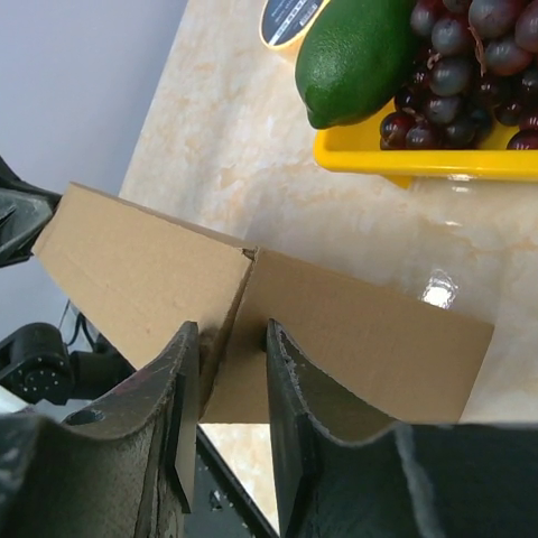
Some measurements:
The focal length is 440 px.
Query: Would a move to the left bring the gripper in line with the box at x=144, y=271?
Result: yes
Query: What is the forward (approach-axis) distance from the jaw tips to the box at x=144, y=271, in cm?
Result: approx. 4.4 centimetres
